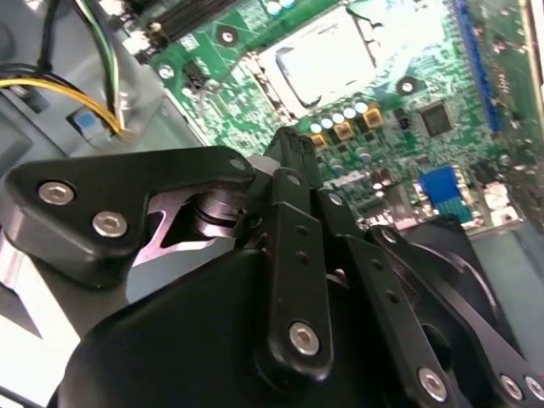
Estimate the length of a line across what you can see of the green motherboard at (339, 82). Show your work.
Actual size ≈ 18.9 cm
Opposite edges: (157, 69), (539, 97)
Size in the image = √((539 − 157)² + (97 − 69)²) = 383 px
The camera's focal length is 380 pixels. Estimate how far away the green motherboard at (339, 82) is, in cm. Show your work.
Depth = focal length × actual size ÷ size in the image = 380 × 18.9 ÷ 383 = 18.8 cm
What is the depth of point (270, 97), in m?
0.23
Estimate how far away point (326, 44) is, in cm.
20.3
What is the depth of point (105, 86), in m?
0.22
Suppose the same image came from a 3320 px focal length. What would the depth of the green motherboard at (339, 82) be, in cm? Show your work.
Depth = focal length × actual size ÷ size in the image = 3320 × 18.9 ÷ 383 = 163.8 cm
